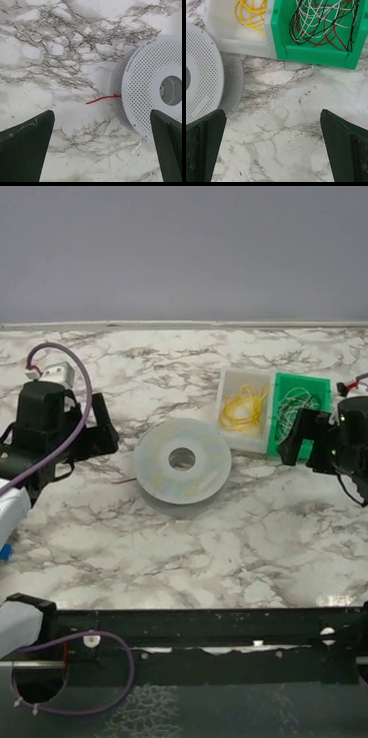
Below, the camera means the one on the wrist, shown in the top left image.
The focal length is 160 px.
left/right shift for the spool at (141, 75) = 6.0 cm to the right
